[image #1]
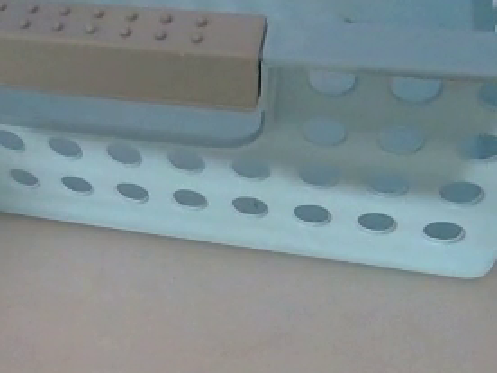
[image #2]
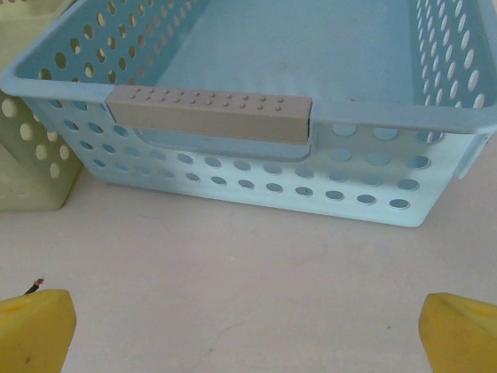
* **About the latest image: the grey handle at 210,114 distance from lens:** 13 centimetres.
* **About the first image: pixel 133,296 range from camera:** 18 centimetres.
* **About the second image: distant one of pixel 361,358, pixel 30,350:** Pixel 361,358.
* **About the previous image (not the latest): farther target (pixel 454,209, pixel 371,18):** Pixel 371,18.
